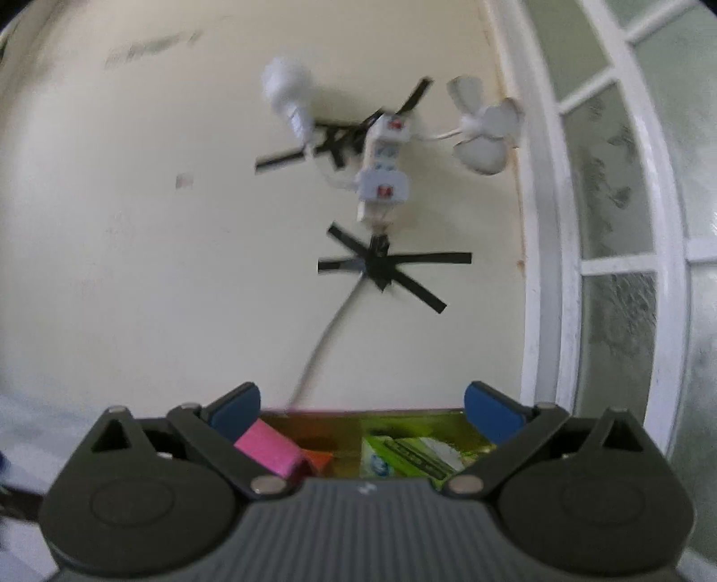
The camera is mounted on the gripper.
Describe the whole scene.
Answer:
A pale wall has a white electrical outlet strip held on with black tape, with a bulb and a small white fan attached to it. Below is a container holding colorful packages, partly hidden behind the dark gripper. On the right are white-framed panes of patterned, frosted-looking glass.
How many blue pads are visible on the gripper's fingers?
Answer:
Two blue pads.
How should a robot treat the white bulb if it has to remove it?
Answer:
Hold it gently and avoid squeezing hard, since a bulb may be fragile.
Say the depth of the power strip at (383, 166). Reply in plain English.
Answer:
About 443 millimetres from the camera.
